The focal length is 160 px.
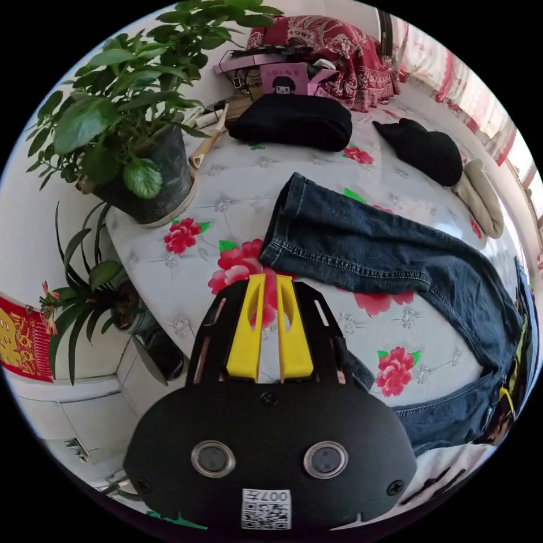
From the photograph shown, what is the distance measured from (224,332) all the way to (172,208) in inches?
11.40

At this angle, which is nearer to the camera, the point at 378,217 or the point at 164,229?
the point at 378,217

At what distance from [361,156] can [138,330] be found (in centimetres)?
102.8

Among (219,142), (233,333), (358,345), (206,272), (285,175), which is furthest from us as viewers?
(219,142)

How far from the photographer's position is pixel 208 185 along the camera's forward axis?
29.8 centimetres

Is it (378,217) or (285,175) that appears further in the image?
(285,175)

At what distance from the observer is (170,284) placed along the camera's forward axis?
9.17 inches

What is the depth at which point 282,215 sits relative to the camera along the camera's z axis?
234 millimetres

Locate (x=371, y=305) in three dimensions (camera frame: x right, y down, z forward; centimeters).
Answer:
(14.6, 4.4, 20.6)

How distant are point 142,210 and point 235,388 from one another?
32.3 cm

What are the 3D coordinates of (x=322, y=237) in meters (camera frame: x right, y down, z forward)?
(0.075, -0.058, 0.231)

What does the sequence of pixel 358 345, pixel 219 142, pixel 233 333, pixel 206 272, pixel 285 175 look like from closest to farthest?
pixel 233 333 < pixel 358 345 < pixel 206 272 < pixel 285 175 < pixel 219 142

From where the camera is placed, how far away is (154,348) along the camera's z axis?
2.148 feet

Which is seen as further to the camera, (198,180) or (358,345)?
(198,180)

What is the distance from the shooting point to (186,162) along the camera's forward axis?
0.23 metres

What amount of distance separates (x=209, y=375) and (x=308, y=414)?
4.3 centimetres

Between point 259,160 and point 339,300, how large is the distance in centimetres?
33.5

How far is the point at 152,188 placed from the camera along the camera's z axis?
18.8cm

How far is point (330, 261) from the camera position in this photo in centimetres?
22.1

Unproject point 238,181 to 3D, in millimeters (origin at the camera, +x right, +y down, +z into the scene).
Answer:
(-70, -192, 290)

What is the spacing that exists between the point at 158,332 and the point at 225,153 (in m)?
0.86

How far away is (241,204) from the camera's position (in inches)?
10.70

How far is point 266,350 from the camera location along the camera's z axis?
196mm
